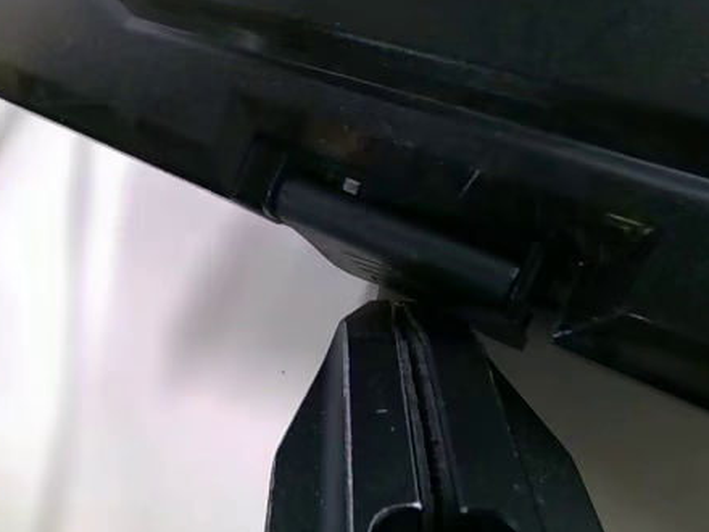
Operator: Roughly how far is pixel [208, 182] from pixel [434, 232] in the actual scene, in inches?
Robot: Roughly 1.0 inches in a straight line.
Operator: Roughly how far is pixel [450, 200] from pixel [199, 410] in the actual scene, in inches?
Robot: Roughly 2.8 inches in a straight line.
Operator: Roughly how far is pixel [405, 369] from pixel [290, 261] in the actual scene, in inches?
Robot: Roughly 1.8 inches in a straight line.
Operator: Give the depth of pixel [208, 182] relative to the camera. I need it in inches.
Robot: 2.9 inches.
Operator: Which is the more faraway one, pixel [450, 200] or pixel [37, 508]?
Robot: Pixel [37, 508] is deeper.
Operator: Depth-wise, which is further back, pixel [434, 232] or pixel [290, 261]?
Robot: Pixel [290, 261] is the more distant one.
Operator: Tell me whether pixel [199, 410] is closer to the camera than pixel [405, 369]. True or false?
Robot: False.
